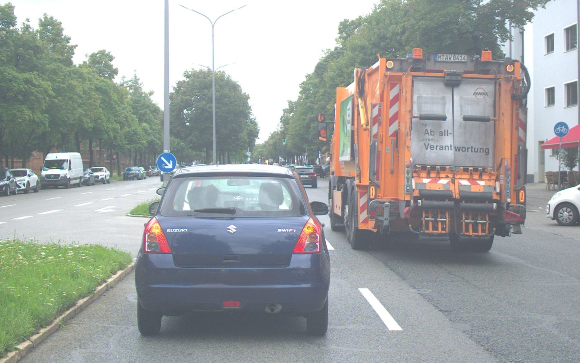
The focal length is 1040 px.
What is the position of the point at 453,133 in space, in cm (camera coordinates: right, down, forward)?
(249, -66, 1557)

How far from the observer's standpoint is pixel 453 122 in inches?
611

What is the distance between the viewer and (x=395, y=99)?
619 inches

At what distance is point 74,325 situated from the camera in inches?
376

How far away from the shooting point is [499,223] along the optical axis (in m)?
15.2

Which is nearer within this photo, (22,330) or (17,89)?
(22,330)

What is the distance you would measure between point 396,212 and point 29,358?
849 centimetres

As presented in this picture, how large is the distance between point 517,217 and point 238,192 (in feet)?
26.7

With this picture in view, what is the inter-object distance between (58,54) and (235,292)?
227 feet

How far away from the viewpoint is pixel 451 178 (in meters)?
15.2

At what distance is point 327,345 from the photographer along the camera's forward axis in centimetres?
880

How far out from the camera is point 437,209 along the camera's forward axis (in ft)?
50.0

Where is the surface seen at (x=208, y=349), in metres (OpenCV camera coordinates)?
(-0.66, 1.40, 8.51)

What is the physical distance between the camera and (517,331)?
9696 millimetres

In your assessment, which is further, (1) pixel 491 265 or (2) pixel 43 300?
(1) pixel 491 265

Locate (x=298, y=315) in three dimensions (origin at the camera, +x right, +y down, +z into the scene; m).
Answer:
(0.09, 1.18, 8.94)

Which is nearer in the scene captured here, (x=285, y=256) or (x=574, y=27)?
(x=285, y=256)

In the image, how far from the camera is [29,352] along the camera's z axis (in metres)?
7.93

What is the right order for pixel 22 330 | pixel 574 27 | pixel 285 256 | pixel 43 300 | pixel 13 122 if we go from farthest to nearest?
pixel 13 122, pixel 574 27, pixel 43 300, pixel 285 256, pixel 22 330

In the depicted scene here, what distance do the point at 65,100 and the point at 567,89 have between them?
37.8 metres

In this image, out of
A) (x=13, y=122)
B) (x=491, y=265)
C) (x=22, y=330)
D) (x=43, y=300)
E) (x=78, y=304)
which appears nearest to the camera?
(x=22, y=330)

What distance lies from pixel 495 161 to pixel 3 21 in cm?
5030

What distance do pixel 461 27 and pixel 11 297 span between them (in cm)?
2923
